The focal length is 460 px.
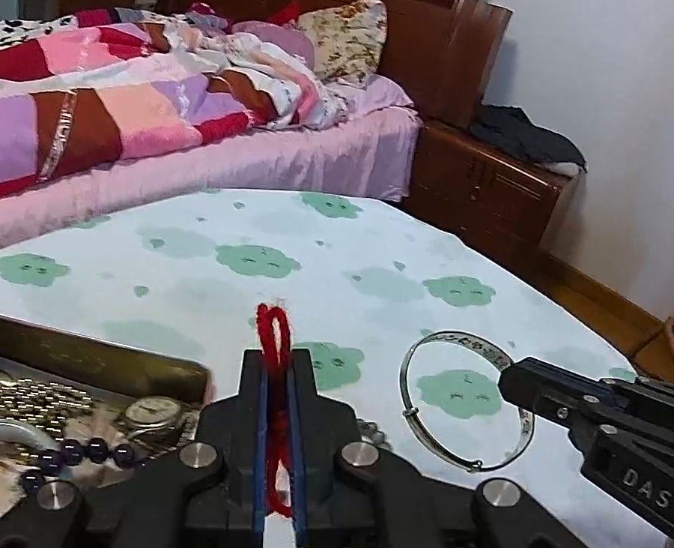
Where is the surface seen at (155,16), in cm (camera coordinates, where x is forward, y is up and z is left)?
(186.1, 125.1, 85.1)

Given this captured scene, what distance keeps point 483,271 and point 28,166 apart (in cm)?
72.9

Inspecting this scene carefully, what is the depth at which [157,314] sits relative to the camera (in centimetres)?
31.4

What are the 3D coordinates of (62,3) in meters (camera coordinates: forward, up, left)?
(2.295, 1.822, 1.794)

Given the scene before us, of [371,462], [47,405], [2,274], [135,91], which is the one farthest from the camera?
[135,91]

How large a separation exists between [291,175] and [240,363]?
865mm

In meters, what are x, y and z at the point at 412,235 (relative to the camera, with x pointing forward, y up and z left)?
(0.477, 0.040, -0.079)

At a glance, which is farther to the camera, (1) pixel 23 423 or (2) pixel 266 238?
(2) pixel 266 238

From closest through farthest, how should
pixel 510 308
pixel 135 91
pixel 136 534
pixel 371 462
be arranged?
pixel 136 534 → pixel 371 462 → pixel 510 308 → pixel 135 91

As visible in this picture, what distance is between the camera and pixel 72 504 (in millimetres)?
58

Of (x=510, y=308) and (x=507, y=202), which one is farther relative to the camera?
(x=507, y=202)

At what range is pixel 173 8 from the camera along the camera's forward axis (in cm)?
221.9

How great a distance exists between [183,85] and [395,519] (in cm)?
111.7

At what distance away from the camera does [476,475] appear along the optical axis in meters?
0.261

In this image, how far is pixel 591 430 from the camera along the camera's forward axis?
15.0cm

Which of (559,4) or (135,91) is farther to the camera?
(559,4)

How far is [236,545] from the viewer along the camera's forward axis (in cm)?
6.6

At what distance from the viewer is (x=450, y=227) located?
156.9 cm

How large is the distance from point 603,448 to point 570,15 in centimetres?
175.7

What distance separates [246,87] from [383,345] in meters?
0.996

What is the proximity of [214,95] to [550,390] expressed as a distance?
1.082 m

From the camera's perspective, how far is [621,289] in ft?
5.257

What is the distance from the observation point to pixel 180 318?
31.7 centimetres
